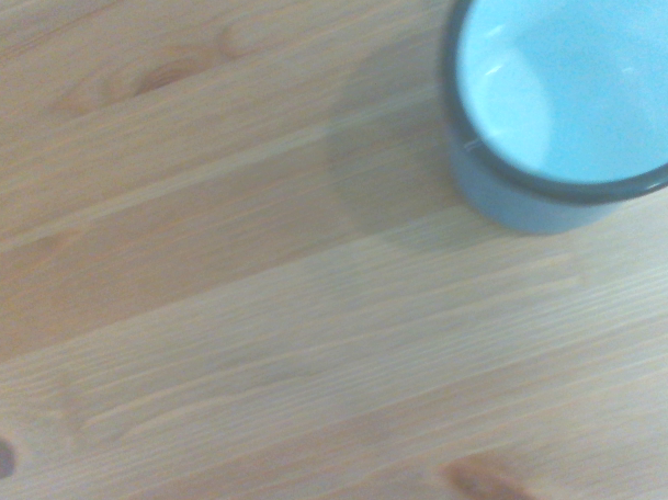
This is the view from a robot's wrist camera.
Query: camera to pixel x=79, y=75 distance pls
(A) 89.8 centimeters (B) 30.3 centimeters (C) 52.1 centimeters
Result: (B) 30.3 centimeters
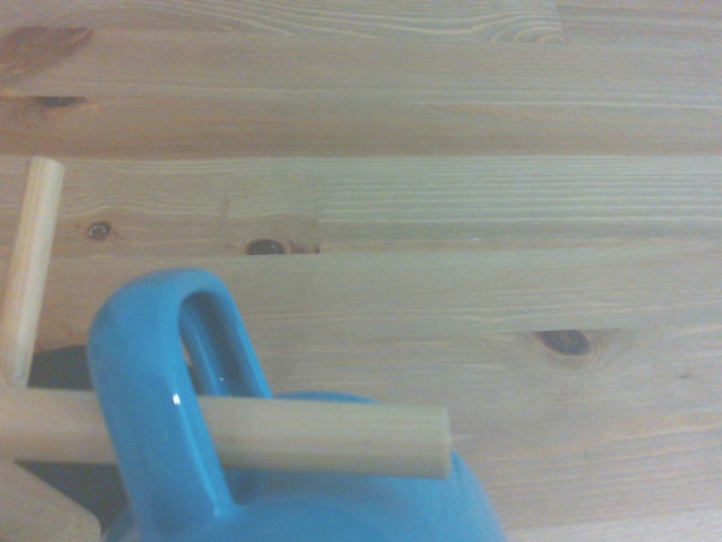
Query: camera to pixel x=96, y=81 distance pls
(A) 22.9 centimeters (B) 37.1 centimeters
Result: (B) 37.1 centimeters
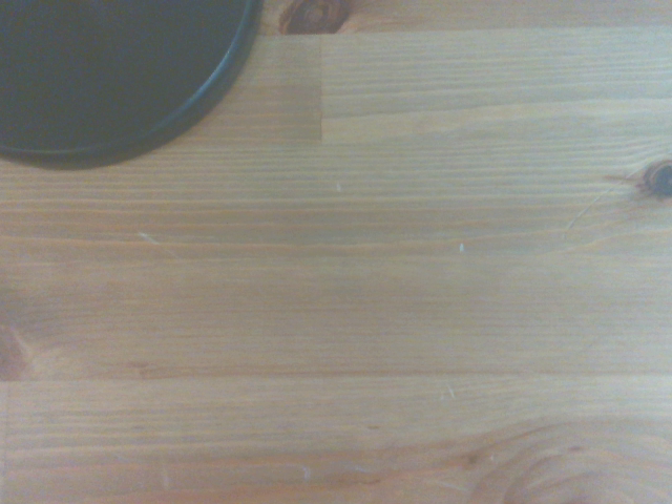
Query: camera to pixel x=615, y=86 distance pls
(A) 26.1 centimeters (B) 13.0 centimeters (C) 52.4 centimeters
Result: (A) 26.1 centimeters
